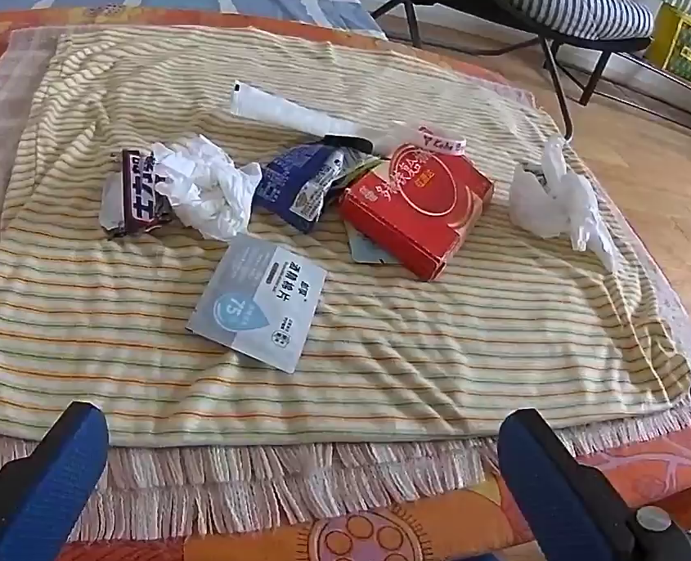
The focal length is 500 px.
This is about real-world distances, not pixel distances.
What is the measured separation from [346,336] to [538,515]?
187 millimetres

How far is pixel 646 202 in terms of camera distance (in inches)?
50.26

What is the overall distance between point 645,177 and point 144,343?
1.63 m

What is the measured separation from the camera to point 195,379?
23.3 centimetres

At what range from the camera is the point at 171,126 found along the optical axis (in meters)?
0.36

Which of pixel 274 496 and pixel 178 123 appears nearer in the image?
pixel 274 496

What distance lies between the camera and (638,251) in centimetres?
45.9

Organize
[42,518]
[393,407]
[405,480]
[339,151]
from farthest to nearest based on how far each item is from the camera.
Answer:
1. [339,151]
2. [393,407]
3. [405,480]
4. [42,518]

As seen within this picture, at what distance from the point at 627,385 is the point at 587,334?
0.05 metres

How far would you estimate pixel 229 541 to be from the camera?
0.19 m

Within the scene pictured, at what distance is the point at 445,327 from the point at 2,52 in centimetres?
52.7

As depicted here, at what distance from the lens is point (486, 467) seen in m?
0.25

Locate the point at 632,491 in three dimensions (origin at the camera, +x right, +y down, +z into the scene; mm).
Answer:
(185, 133, 263)

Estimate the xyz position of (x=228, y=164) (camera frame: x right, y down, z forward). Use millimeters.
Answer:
(-69, -70, 292)

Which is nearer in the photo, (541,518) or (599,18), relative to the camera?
(541,518)

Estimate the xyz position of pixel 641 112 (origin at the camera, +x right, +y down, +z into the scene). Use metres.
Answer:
(1.370, -0.749, 1.932)

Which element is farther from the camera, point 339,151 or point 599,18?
point 599,18

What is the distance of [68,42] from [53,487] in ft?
1.65

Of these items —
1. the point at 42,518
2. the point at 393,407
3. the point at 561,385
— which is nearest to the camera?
the point at 42,518

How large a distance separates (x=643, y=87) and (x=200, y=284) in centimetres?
267.2

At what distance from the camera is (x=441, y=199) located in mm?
351

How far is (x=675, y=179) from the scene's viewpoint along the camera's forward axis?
1499 mm

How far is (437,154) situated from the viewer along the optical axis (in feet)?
1.26
